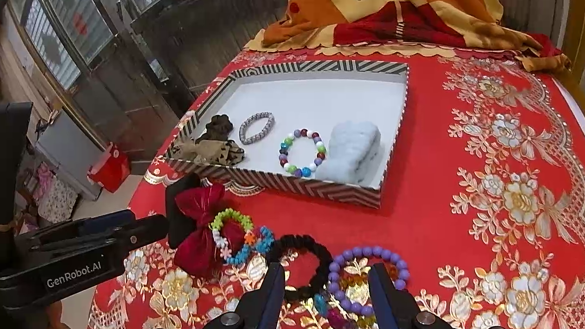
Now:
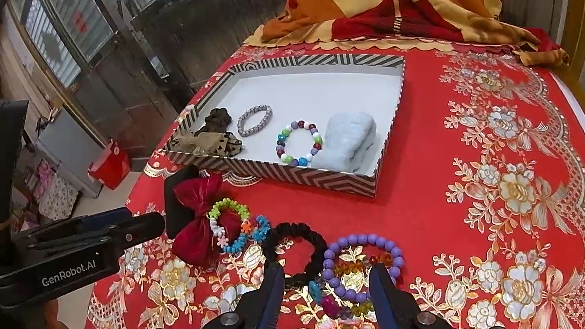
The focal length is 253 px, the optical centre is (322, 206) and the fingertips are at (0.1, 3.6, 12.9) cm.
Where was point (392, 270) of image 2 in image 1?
[398, 283]
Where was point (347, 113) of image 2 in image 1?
[350, 122]
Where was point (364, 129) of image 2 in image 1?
[369, 139]
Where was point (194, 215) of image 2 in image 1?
[196, 225]
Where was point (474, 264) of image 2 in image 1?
[479, 276]
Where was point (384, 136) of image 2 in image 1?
[389, 146]
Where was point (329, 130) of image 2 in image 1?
[333, 139]
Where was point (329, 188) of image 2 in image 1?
[334, 199]
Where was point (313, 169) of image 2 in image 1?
[317, 180]
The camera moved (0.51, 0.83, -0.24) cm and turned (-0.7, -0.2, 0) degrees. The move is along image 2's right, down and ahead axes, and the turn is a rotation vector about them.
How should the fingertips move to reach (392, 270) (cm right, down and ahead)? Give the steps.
Same point in image 1: (398, 283)
Lens distortion: too large to triangulate
Estimated depth ≈ 19.5 cm
Right of the camera ≈ 5.7 cm
Down from the camera ≈ 5.2 cm
Offset = (right, down, depth) - fingertips = (5.7, 5.2, 19.5) - (0.1, 3.6, 12.9) = (5.6, 1.6, 6.6) cm
If I closed now, would that point be between the fingertips? no
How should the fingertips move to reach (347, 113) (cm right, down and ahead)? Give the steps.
Same point in image 1: (350, 122)
Lens distortion: small
Without the rotation = (350, 122) rotated by (0.7, 0.2, 0) degrees = (351, 119)
Disparity in y = 119 - 113 = 6 px, too small to triangulate
Estimated depth ≈ 26.3 cm
Right of the camera ≈ 2.7 cm
Down from the camera ≈ -10.2 cm
Offset = (right, down, depth) - fingertips = (2.7, -10.2, 26.3) - (0.1, 3.6, 12.9) = (2.6, -13.8, 13.4) cm
If I closed now, would that point be between the fingertips? no
